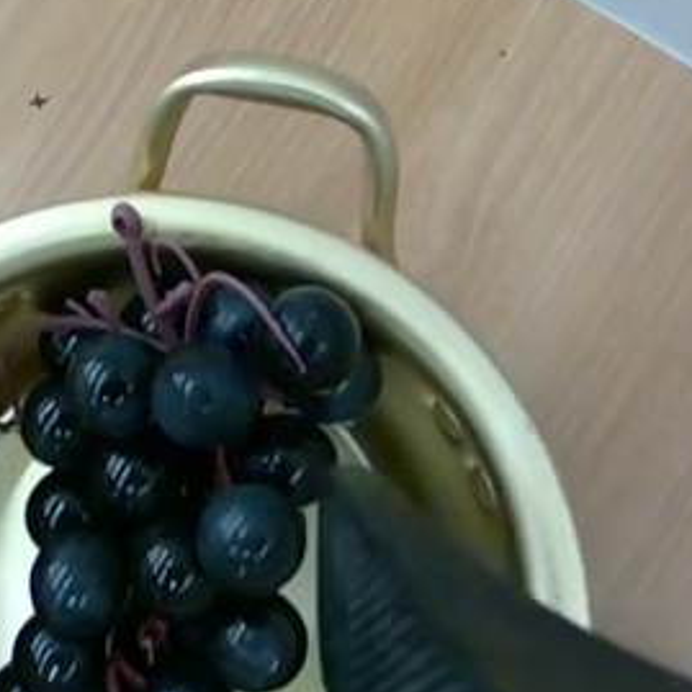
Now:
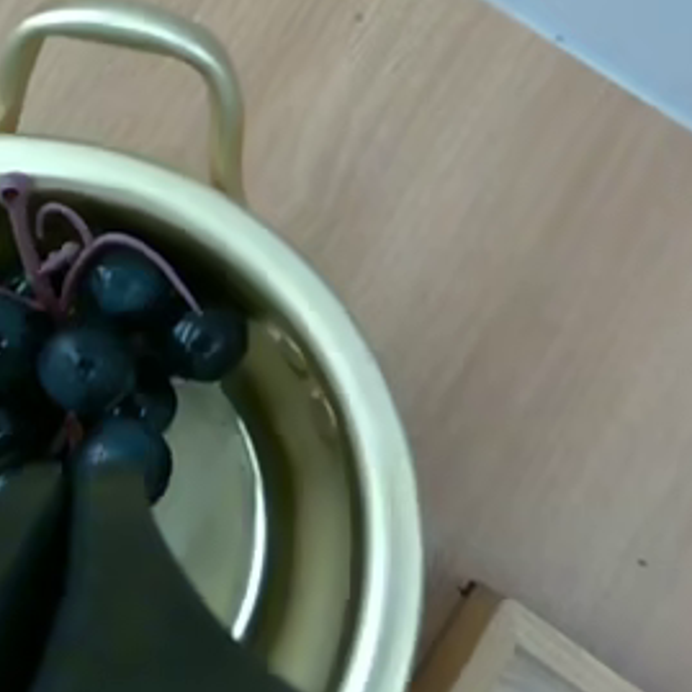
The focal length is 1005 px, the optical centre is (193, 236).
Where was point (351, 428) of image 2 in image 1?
[513, 505]
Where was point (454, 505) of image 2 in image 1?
[605, 572]
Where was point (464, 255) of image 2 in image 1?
[615, 306]
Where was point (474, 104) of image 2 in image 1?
[625, 144]
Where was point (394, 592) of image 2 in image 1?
hidden
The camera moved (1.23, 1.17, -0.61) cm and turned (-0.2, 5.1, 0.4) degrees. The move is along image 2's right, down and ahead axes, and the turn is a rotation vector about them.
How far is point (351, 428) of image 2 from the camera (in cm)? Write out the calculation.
Same point in image 1: (513, 505)
Lens distortion: small
Corrected for the turn = (513, 505) rotated by (0.2, -5.1, -0.4) degrees = (418, 493)
Shift in x = 418 - 351 = 67 px
Pixels from centre = 418 - 193 = 225 px
Depth = (focal length * move right - pixels from centre * move ahead) / shift = (1005 * 1.23 - 225 * (-0.61)) / 67 = (1236.15 - (-137.25)) / 67 = 1373.4 / 67 = 20.5 cm
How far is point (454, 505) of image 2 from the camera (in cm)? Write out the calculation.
Same point in image 1: (605, 572)
Lens distortion: small
Corrected for the turn = (605, 572) rotated by (0.2, -5.1, -0.4) degrees = (506, 555)
Shift in x = 506 - 454 = 52 px
Pixels from centre = 506 - 193 = 313 px
Depth = (focal length * move right - pixels from centre * move ahead) / shift = (1005 * 1.23 - 313 * (-0.61)) / 52 = (1236.15 - (-190.93)) / 52 = 1427.08 / 52 = 27.4 cm
